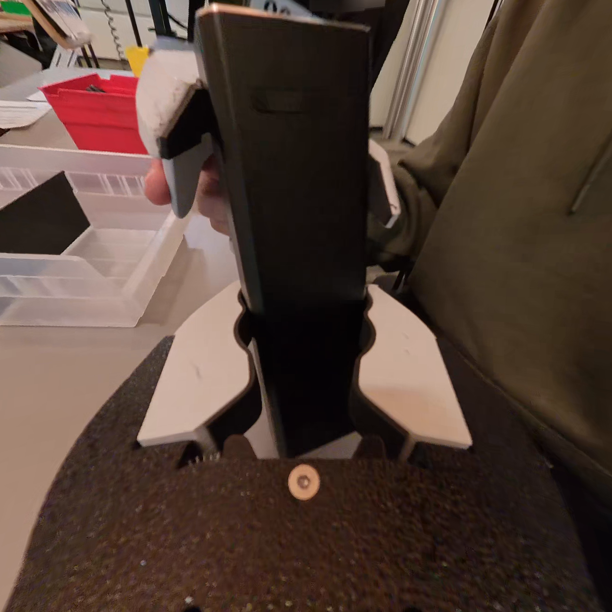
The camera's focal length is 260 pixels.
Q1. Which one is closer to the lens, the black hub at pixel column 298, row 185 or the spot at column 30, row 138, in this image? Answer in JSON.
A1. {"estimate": "black hub at pixel column 298, row 185"}

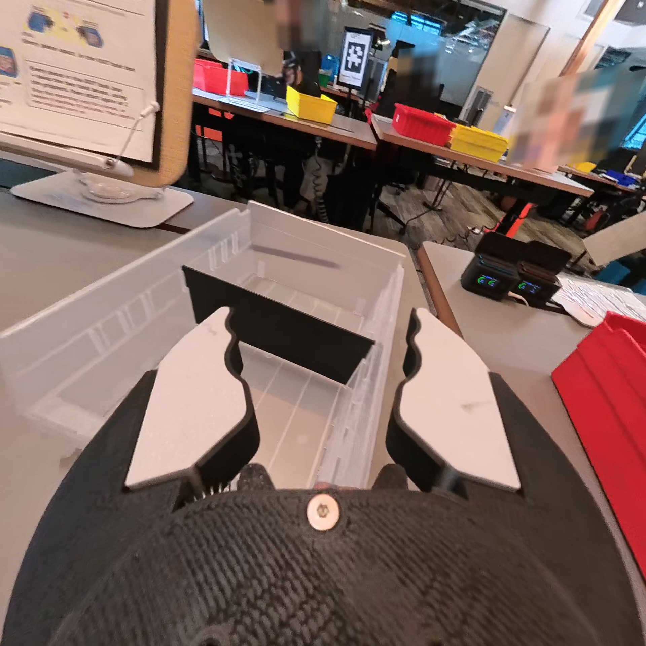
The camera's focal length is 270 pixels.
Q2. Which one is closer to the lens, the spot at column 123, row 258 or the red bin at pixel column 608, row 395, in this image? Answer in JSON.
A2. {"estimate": "red bin at pixel column 608, row 395"}

